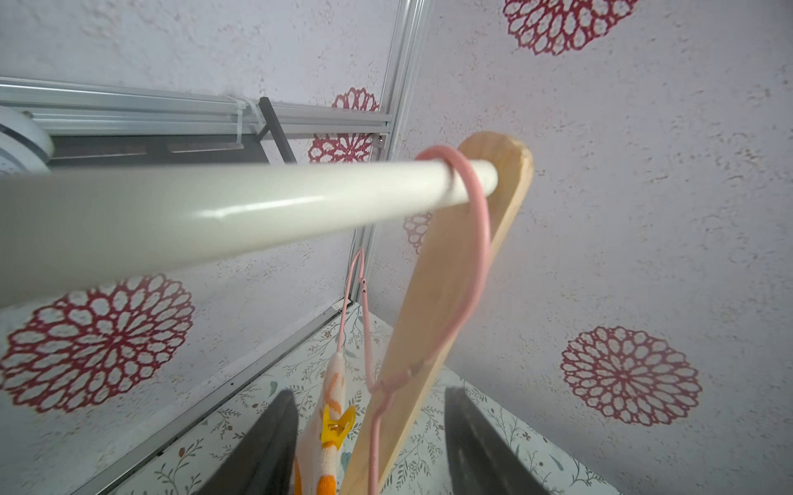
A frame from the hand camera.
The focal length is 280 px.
1. To center the gripper's aim on the wooden post, which vertical direction in the camera picture?
Up.
2. Looking at the image, is the wooden post situated on the gripper's left or right?
Right.
3. What advance is still needed to bring the fingertips level with the wooden post? Use centimeters.
3.3 centimeters.
